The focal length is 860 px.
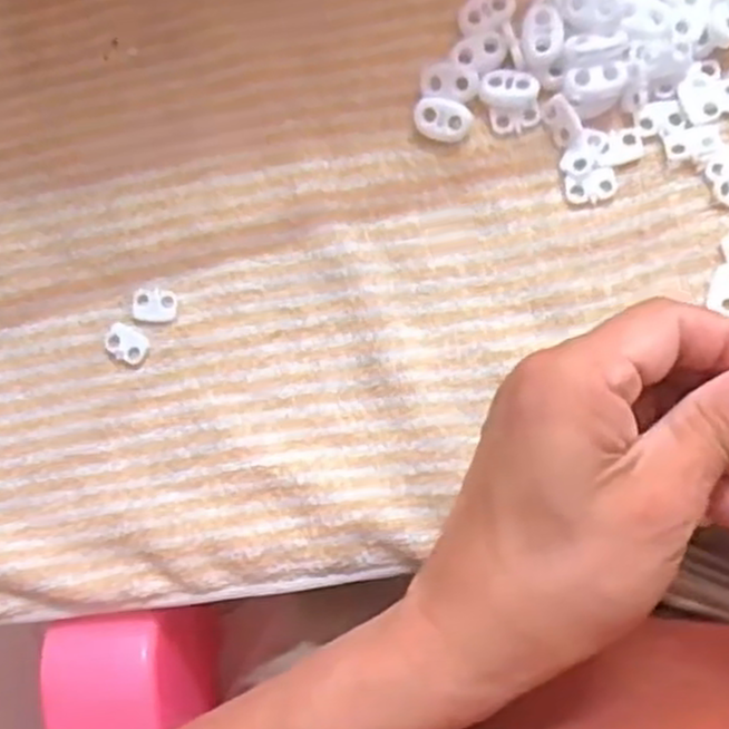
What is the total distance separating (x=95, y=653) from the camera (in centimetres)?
33.0

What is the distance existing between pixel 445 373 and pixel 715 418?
10.7 centimetres

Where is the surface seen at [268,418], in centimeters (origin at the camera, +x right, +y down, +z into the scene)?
(-3.8, 2.1, 33.5)

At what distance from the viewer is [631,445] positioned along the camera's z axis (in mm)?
249

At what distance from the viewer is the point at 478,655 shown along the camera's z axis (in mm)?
236

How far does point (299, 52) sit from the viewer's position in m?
0.358

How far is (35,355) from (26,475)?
5.0 centimetres

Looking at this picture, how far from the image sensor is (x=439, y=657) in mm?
243

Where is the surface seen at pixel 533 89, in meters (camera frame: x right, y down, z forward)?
(0.063, -0.103, 0.337)

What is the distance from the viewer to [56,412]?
0.344 m

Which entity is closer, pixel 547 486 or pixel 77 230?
pixel 547 486

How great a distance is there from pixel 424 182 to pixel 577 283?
71 millimetres

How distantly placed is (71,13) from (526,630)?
1.036ft

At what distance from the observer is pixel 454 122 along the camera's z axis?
0.339 meters

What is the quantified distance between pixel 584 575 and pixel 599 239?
0.484 ft

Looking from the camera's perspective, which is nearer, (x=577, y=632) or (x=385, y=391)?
(x=577, y=632)

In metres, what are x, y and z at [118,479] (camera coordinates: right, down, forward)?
(-0.099, 0.047, 0.337)

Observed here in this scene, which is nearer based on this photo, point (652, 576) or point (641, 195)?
point (652, 576)

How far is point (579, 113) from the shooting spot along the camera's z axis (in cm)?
33.2

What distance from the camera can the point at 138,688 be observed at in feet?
1.071

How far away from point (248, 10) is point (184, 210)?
8.9 centimetres
